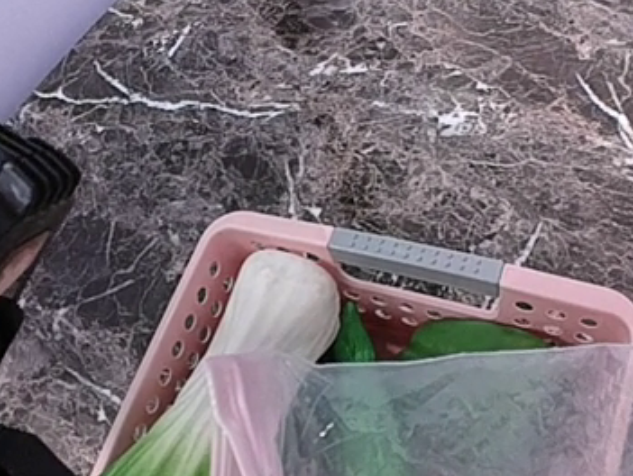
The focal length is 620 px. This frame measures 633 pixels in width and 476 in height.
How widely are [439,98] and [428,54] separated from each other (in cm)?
4.4

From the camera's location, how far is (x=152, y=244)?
1.374ft

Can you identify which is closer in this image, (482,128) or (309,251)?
(309,251)

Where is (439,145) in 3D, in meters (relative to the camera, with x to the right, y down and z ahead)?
(0.080, -0.060, 0.395)

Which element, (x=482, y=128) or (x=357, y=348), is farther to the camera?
(x=482, y=128)

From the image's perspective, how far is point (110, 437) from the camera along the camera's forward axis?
10.22 inches

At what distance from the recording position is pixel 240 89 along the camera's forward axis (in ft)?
1.545

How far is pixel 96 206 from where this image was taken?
45.3 centimetres

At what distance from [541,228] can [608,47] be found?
6.32 inches

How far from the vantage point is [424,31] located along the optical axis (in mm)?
450

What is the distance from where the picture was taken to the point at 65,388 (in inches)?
14.95

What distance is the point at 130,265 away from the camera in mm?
414

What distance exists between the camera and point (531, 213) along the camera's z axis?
354 millimetres

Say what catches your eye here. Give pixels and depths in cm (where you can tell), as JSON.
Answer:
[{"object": "pale zipper", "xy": [224, 448]}, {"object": "marble table", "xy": [464, 51], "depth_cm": 43.0}, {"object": "bok choy", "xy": [266, 321], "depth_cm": 26.4}]

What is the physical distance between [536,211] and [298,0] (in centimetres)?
28.4

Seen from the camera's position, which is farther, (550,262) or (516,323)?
(550,262)

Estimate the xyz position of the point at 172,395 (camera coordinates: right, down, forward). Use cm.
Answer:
(-7.0, 7.7, 29.1)

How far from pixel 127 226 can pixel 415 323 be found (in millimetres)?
229
